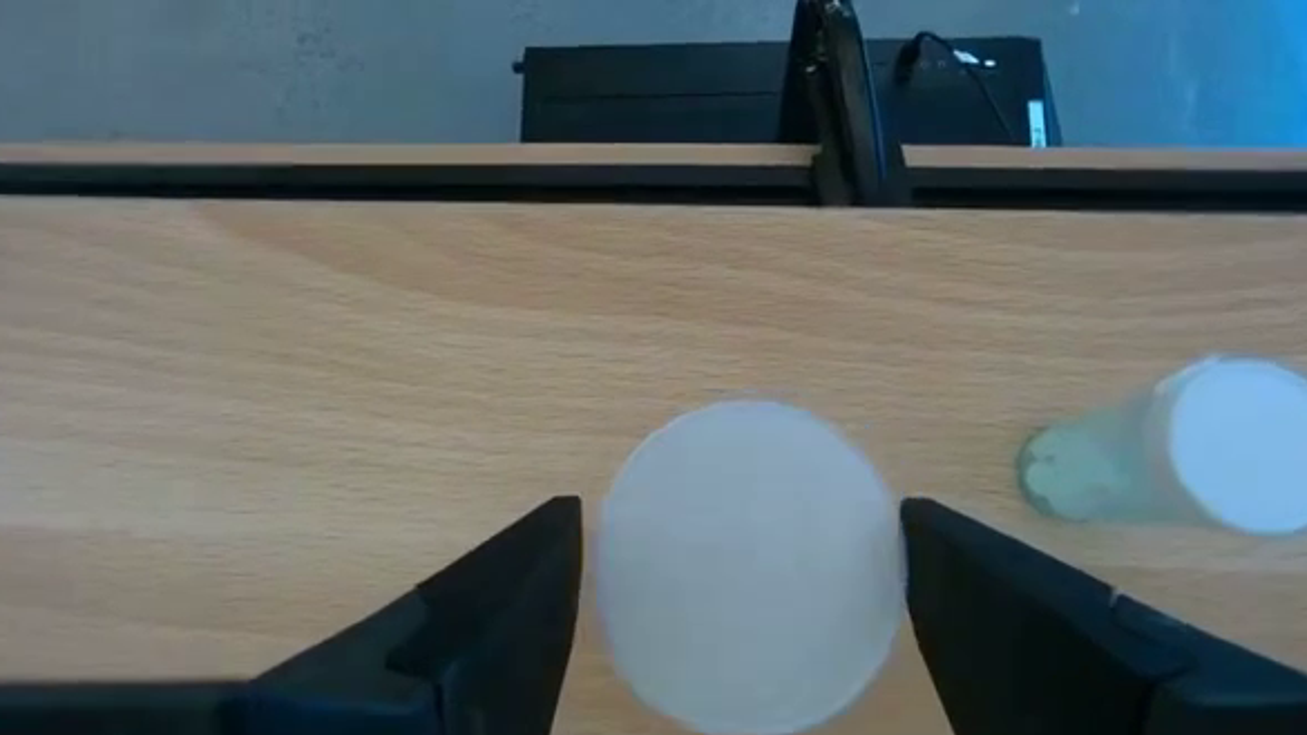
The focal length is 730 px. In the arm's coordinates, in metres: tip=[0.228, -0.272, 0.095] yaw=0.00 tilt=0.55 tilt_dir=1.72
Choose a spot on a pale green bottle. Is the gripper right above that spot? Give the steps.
Pale green bottle: pixel (1191, 456)
Where the gripper would land: (756, 523)
Gap right in the image: about 0.065 m
Gap up in the image: about 0.010 m
Image right, in the arm's axes = (cos(yaw), sin(yaw)) = (cos(0.00), sin(0.00)) = (1.000, 0.000)
Image up, in the arm's axes = (-sin(yaw), cos(yaw)) = (0.000, 1.000)
Move = gap right * image right + gap up * image up = 0.065 * (1.000, 0.000) + 0.010 * (0.000, 1.000) = (0.065, 0.010) m
Target = tip + move = (0.228, -0.272) + (0.065, 0.010) = (0.293, -0.262) m
Length of the move = sqrt(0.065^2 + 0.010^2) = 0.066 m
Lined up (within 0.02 m)? 0.066 >= 0.02, so no
